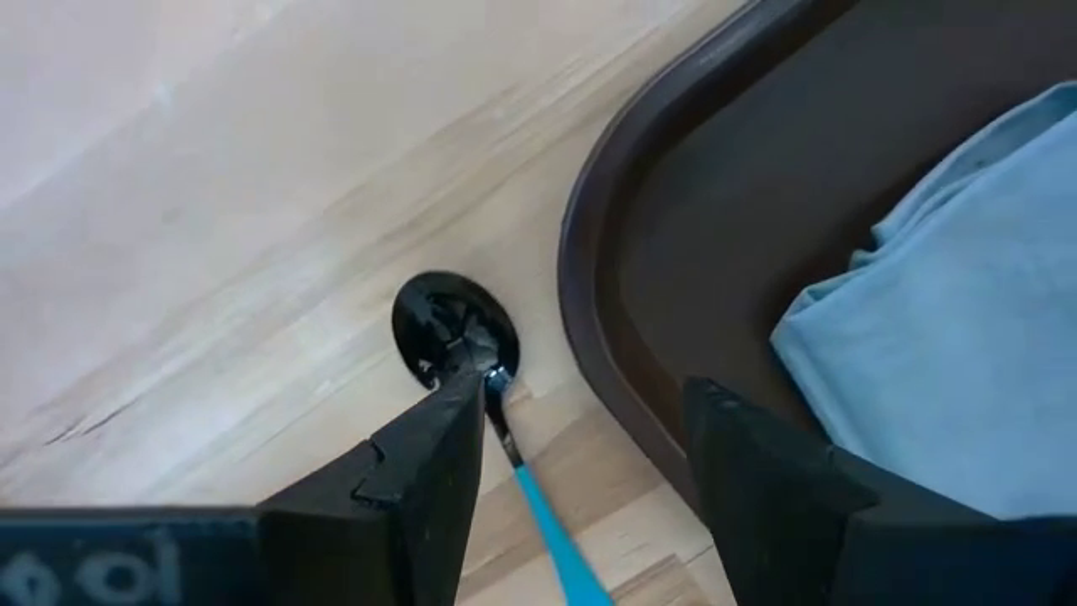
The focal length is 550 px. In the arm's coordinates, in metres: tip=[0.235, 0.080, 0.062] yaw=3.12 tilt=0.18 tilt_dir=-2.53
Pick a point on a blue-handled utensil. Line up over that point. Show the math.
Blue-handled utensil: pixel (524, 489)
Spot straight below the gripper: (547, 320)
Gap right in the picture: about -0.008 m
Gap up in the picture: about -0.061 m
Picture right, in the arm's axes = (cos(yaw), sin(yaw)) = (cos(3.12), sin(3.12)) = (-1.000, 0.022)
Picture up, in the arm's axes = (-sin(yaw), cos(yaw)) = (-0.022, -1.000)
Move = gap right * picture right + gap up * picture up = -0.008 * (-1.000, 0.022) + (-0.061) * (-0.022, -1.000) = (0.009, 0.061) m
Goal = tip + move = (0.235, 0.080) + (0.009, 0.061) = (0.244, 0.141) m
Length of the move = sqrt(0.009^2 + 0.061^2) = 0.062 m
Already lined up (within 0.02 m)? 0.062 >= 0.02, so no
